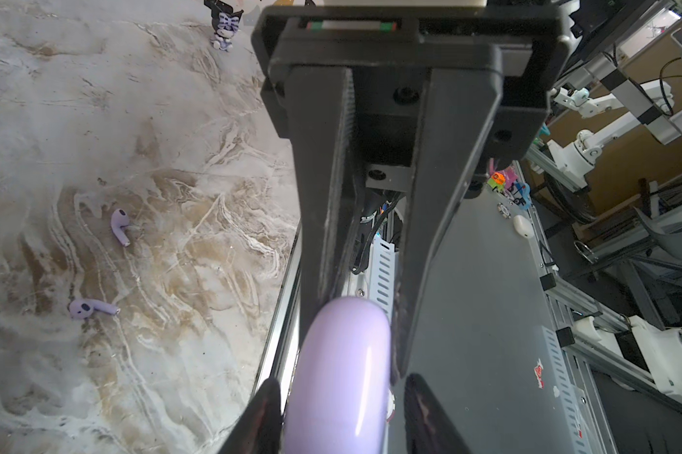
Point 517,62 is 12.0 inches above the tabletop.
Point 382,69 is 11.2 inches above the tabletop.
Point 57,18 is 0.0 inches above the tabletop.
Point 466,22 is 12.0 inches above the tabletop.
